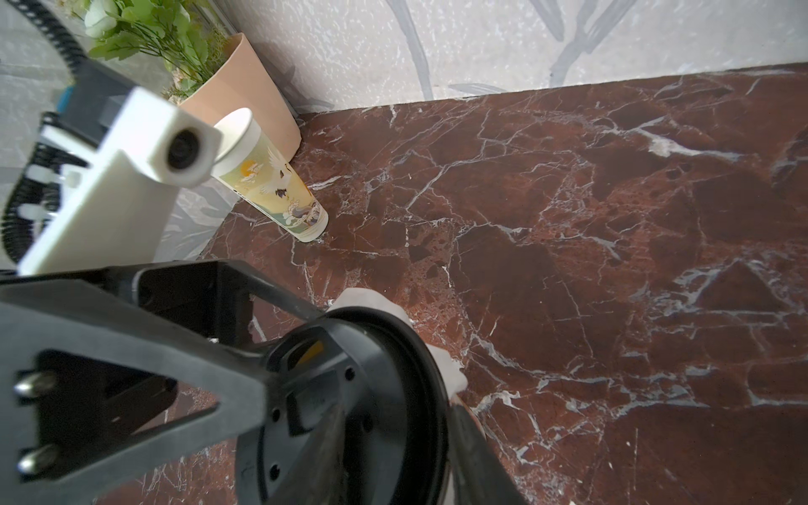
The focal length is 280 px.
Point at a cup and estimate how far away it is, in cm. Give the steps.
Pixel: (251, 169)
Edges: (243, 197), (288, 163)
Apparent size = √((288 − 243)² + (197 − 163)²) = 56 px
True size ≈ 6.9 cm
Distance from the camera = focal length × true size ÷ apparent size = 280 × 6.9 ÷ 56 = 34.5 cm
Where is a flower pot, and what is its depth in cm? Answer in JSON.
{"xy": [240, 86], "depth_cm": 47.0}
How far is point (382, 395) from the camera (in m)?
0.09
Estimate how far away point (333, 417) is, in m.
0.09
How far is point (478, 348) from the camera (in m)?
0.27
